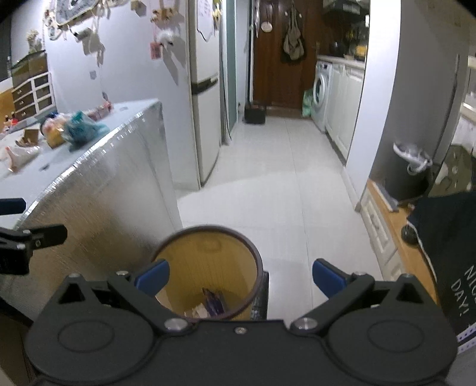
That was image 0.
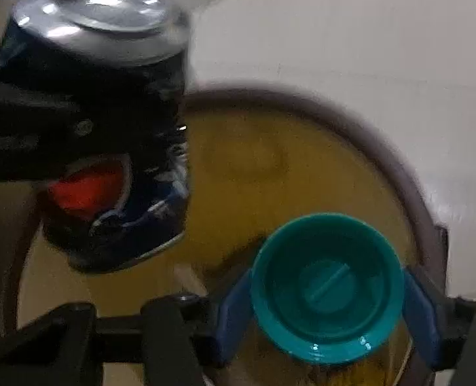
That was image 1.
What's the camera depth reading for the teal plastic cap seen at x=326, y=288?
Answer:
About 14 centimeters.
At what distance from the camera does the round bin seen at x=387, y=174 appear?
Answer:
About 25 centimeters.
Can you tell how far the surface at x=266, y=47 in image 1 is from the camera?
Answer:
About 103 centimeters.
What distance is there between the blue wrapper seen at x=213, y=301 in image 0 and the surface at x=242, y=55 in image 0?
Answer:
About 276 centimeters.
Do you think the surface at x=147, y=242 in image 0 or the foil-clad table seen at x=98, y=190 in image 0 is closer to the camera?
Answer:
The foil-clad table seen at x=98, y=190 in image 0.
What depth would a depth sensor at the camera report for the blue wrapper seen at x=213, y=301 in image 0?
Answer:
About 58 centimeters.
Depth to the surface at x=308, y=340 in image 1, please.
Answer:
About 13 centimeters.
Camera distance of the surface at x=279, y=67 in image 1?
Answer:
About 99 centimeters.
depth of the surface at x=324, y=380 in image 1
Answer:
About 37 centimeters.
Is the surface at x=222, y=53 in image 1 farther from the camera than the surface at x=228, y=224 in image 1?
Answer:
Yes.
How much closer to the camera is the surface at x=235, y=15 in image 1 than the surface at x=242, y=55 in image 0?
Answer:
119 centimeters.
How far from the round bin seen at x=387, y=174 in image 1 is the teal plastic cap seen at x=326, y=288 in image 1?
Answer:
About 13 centimeters.
